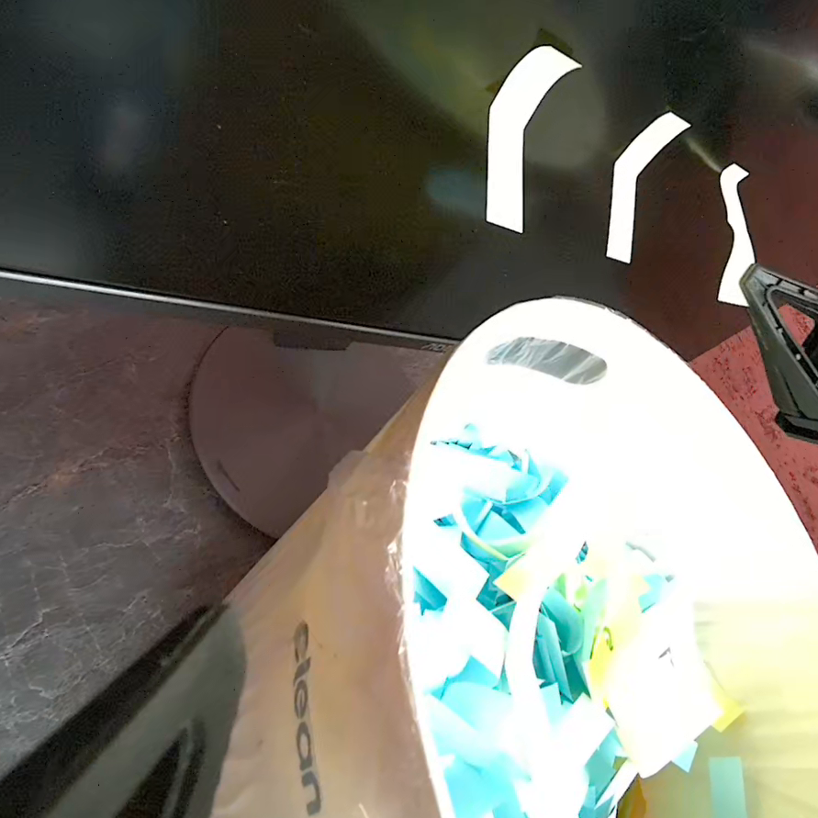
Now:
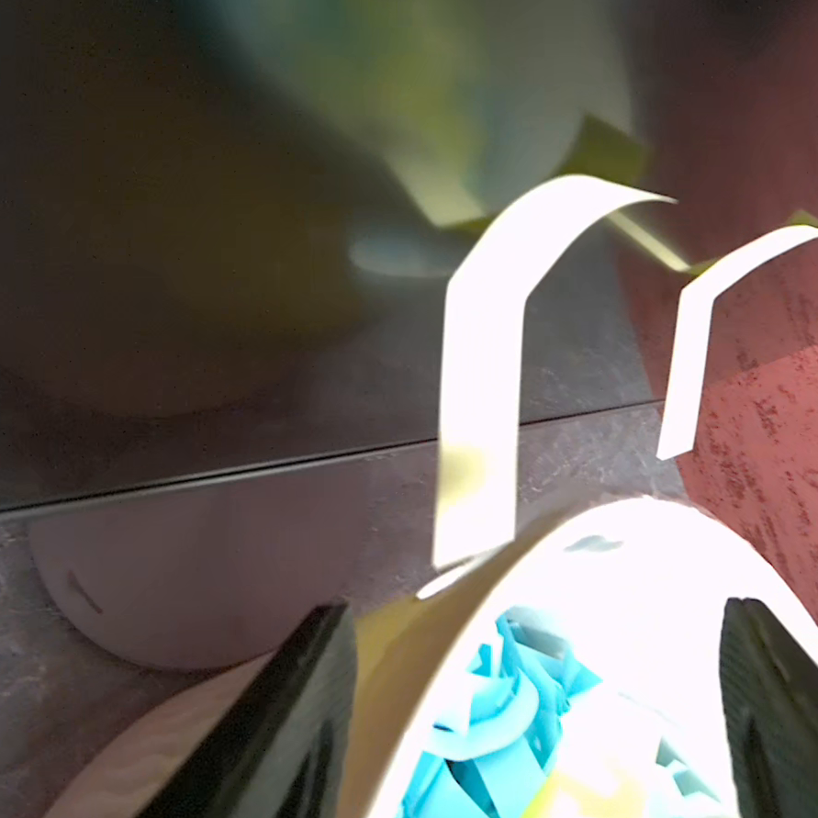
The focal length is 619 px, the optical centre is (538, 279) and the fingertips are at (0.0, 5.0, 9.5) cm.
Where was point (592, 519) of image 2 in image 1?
[543, 313]
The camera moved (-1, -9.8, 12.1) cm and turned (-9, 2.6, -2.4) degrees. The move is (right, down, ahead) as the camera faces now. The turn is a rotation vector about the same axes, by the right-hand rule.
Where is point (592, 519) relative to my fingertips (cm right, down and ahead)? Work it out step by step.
In image 1: (543, 313)
Lens distortion: small
Without the rotation = (543, 313) rotated by (9, -2.6, 2.4) degrees = (515, 215)
Parallax in y = 215 - 519 = -304 px
Pixels from centre = 215 - 279 = -64 px
Depth = (focal length * move down - pixels from centre * move ahead) / parallax = (619 * (-9.8) - (-64) * 12.1) / (-304) = (-6066.2 - (-774.4)) / (-304) = -5291.8 / (-304) = 17.4 cm
Right of the camera ~ 1.5 cm
Down from the camera ~ 6.3 cm
Offset = (right, down, depth) - fingertips = (1.5, 6.3, 17.4) - (0.0, 5.0, 9.5) = (1.5, 1.3, 7.9) cm
Between the fingers? no
